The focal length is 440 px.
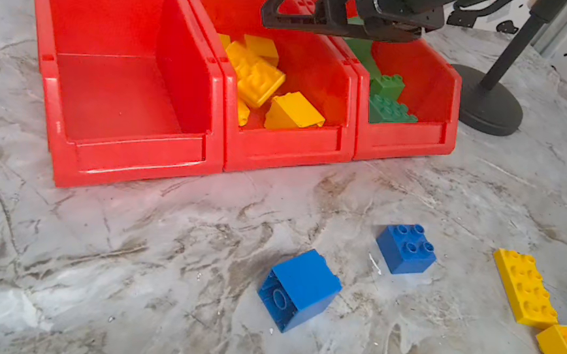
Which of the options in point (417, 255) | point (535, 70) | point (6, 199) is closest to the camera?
point (6, 199)

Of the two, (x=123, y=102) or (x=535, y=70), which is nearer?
(x=123, y=102)

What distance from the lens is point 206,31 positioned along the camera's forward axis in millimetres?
344

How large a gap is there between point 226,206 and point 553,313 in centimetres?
27.2

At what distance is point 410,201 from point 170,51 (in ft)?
0.836

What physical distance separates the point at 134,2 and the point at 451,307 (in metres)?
0.358

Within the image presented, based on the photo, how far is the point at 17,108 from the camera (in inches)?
13.01

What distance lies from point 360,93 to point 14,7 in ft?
1.130

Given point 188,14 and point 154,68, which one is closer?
point 188,14

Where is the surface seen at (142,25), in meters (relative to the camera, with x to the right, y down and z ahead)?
(-0.135, -0.132, 0.404)

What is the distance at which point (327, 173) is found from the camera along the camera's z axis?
1.346ft

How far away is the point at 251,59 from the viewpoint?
0.407 m

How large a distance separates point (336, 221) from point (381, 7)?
0.537 ft

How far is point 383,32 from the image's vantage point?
0.312 m

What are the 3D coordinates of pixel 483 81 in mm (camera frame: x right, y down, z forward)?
(236, -107, 576)

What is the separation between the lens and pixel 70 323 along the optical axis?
24.3 centimetres

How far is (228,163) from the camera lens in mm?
329

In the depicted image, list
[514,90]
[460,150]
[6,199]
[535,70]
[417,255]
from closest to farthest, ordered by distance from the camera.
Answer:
1. [6,199]
2. [417,255]
3. [460,150]
4. [514,90]
5. [535,70]

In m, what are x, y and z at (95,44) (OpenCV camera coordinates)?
(-0.178, -0.115, 0.396)

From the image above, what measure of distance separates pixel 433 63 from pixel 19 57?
1.271ft

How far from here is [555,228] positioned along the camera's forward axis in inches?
18.78

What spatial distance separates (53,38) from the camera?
278 millimetres
